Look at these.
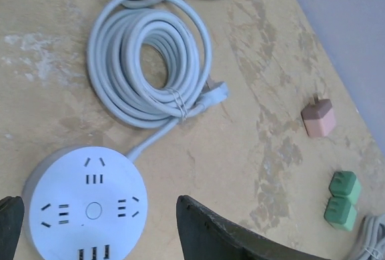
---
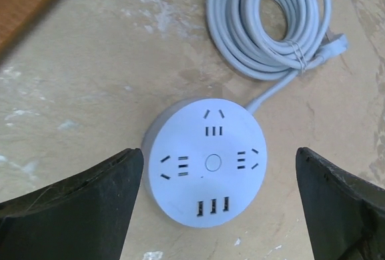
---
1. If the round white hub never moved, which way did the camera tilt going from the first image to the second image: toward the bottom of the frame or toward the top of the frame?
toward the bottom of the frame
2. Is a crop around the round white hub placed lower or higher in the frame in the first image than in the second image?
lower
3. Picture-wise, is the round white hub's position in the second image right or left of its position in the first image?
right
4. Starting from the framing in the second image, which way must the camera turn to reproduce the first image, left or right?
right
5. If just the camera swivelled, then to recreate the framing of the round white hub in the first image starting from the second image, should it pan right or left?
right
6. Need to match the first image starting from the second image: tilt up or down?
up
